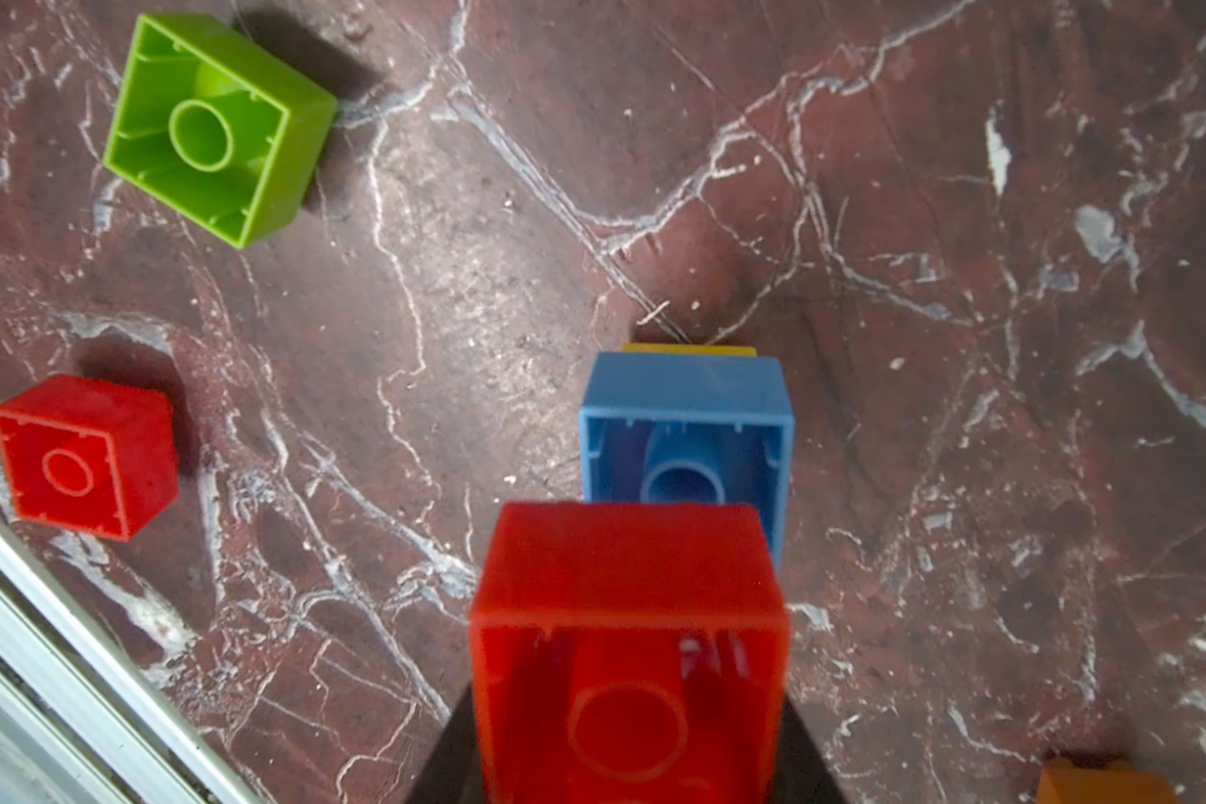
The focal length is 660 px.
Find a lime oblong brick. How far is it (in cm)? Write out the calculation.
Position in the image: (220, 117)
Endpoints: (163, 203), (259, 48)
Size in pixels = sqrt((259 - 163)**2 + (203 - 48)**2) = 182 px
Actual size ~ 3.6 cm
Depth = focal length * actual size / size in pixels = 660 * 3.6 / 182 = 13.1 cm
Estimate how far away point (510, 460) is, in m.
0.178
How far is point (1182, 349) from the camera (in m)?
0.147
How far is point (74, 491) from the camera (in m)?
0.170
